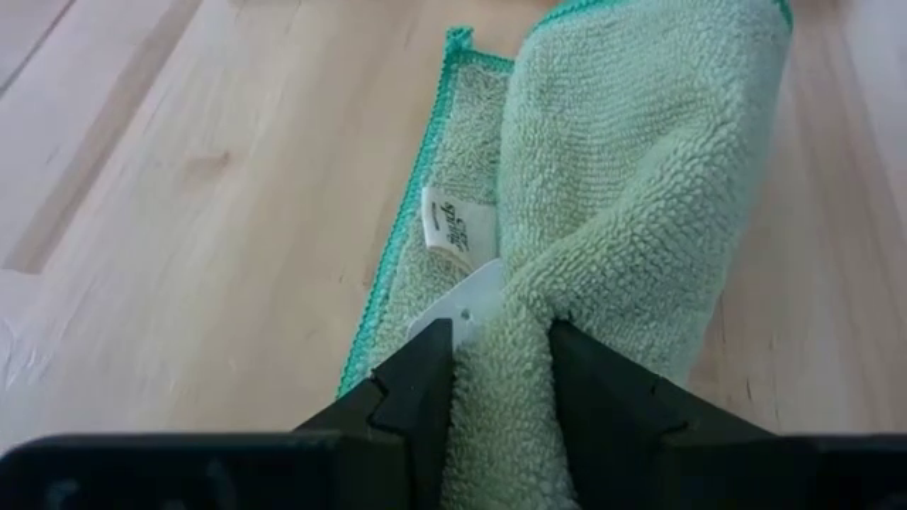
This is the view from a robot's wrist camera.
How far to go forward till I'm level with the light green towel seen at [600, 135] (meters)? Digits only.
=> 0.032
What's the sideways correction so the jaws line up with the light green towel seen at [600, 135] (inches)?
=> right 1.1
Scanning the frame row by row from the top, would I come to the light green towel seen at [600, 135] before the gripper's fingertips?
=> yes
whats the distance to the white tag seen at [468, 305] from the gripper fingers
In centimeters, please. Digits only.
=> 1.1
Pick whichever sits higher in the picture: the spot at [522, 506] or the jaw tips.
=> the jaw tips
